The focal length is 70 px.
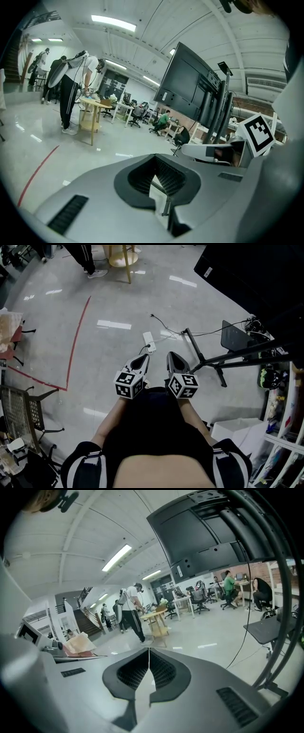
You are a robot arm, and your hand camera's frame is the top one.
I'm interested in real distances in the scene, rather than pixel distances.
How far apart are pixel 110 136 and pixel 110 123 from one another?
848 mm

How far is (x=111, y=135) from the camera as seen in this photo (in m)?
1.600

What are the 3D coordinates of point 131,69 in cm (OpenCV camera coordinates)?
(-113.1, -279.5, 334.6)

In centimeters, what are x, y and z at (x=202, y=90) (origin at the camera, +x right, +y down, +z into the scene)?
(47.9, -28.1, 57.4)

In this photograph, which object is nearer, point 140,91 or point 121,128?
point 121,128

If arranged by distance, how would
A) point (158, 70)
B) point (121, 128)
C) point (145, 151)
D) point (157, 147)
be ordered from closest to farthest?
point (145, 151)
point (157, 147)
point (121, 128)
point (158, 70)

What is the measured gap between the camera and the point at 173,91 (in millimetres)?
502

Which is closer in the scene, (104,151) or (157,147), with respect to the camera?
(104,151)

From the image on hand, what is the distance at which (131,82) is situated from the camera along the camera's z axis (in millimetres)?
4205

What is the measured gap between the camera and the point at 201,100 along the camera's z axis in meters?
0.583

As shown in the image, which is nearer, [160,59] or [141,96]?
[160,59]

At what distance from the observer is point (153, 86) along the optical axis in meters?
4.482

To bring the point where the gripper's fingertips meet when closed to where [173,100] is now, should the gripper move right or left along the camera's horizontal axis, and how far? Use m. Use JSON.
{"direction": "right", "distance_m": 0.140}

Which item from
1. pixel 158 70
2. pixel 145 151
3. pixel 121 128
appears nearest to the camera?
pixel 145 151

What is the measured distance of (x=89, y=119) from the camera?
1.259 m

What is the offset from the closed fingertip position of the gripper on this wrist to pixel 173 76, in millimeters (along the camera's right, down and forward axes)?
(152, -388, 379)

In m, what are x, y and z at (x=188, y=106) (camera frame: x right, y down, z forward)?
(0.276, -0.111, 0.519)

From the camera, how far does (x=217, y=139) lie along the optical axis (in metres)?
0.596

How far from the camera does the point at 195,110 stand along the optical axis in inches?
21.32

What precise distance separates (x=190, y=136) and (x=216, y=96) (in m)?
2.581

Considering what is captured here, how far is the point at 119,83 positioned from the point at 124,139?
13.028 ft

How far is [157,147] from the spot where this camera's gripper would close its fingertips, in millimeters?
2037

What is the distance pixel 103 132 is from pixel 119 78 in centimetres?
392.2

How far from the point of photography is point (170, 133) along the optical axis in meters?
3.864

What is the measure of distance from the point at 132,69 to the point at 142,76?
88.2 centimetres

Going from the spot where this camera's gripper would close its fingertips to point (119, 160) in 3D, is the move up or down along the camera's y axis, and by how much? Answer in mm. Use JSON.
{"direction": "down", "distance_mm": 588}

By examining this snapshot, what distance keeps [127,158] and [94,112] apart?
3.089ft
